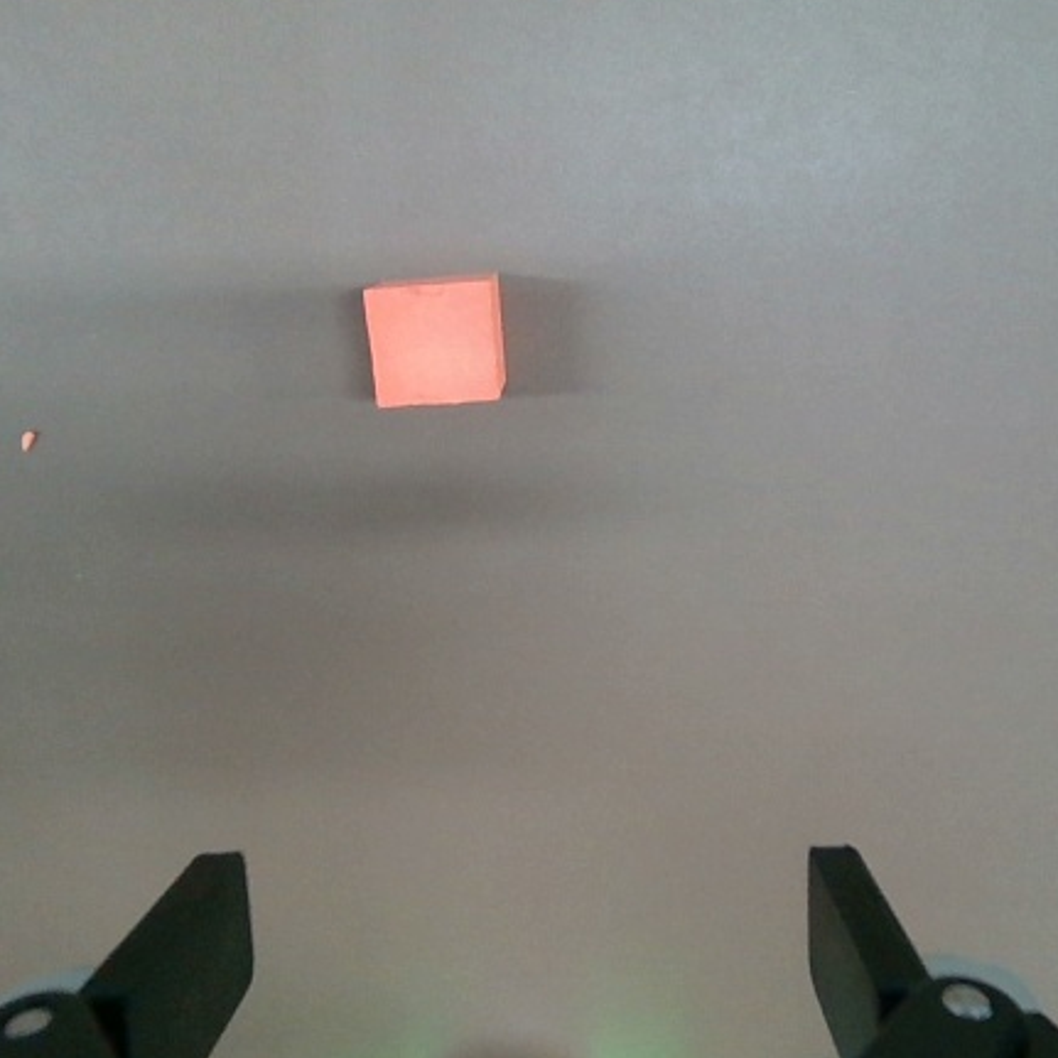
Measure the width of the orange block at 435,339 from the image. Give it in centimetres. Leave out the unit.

6

